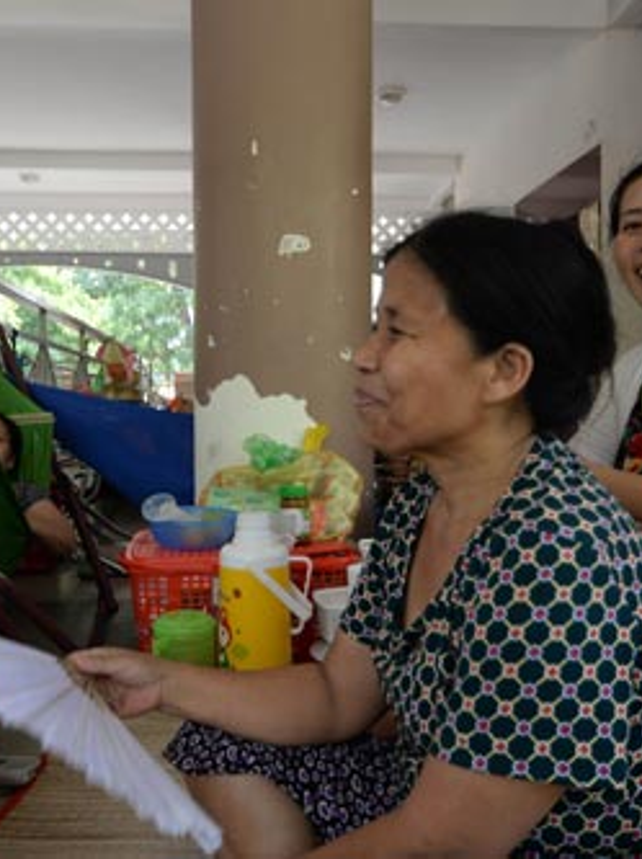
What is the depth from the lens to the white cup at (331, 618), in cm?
156.3
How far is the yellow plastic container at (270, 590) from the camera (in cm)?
139.6
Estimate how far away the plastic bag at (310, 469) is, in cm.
197.9
